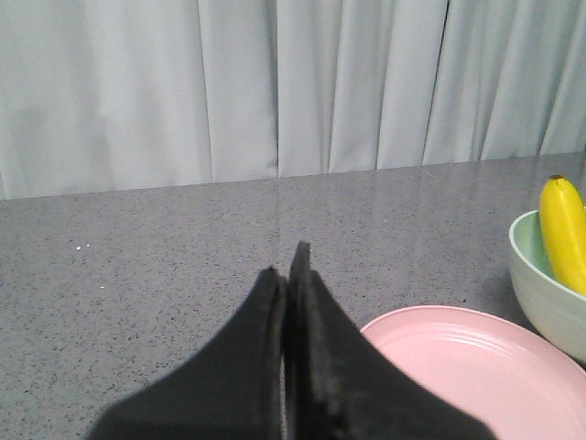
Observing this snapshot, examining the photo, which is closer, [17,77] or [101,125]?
[17,77]

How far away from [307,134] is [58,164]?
0.399m

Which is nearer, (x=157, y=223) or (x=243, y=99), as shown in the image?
(x=157, y=223)

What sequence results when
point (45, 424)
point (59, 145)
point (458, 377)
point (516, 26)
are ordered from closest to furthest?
point (45, 424), point (458, 377), point (59, 145), point (516, 26)

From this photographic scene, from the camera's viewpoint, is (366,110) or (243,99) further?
(366,110)

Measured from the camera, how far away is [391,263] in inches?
21.62

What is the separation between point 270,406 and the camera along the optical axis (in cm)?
6.3

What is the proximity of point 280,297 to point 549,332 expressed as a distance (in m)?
0.358

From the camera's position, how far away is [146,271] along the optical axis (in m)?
0.529

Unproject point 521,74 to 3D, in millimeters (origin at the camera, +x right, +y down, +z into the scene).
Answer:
(418, -229, 831)

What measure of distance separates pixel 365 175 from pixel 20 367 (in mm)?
592

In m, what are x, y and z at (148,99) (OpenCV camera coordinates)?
(-0.225, -0.155, 0.699)

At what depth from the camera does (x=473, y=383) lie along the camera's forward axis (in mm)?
375

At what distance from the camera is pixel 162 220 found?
0.647m

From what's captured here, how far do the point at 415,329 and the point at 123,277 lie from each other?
32.5 centimetres

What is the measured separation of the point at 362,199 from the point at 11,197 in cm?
54.9

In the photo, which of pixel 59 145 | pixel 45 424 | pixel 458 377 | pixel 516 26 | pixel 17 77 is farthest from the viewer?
pixel 516 26

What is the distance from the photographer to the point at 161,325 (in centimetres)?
44.4

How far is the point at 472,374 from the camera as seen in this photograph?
383mm

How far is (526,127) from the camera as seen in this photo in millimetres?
890

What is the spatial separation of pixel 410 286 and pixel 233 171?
389 millimetres

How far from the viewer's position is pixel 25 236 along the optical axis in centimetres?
59.8

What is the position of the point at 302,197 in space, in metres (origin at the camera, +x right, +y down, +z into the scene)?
(0.014, -0.004, 0.726)
